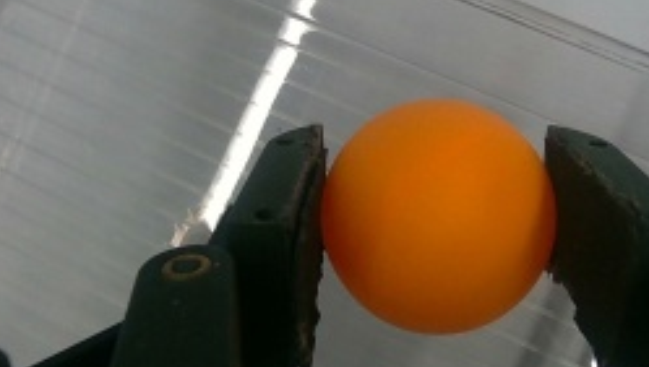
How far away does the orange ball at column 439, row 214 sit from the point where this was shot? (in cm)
7.1 cm
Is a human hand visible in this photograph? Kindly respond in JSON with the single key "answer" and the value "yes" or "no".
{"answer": "no"}
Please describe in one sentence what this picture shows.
The picture shows a smooth orange ball held between two dark gripper jaws above a pale grey, faintly lined surface with a bright streak of reflected light.
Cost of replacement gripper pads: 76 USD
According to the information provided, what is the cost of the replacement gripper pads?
The replacement gripper pads cost 76 USD.
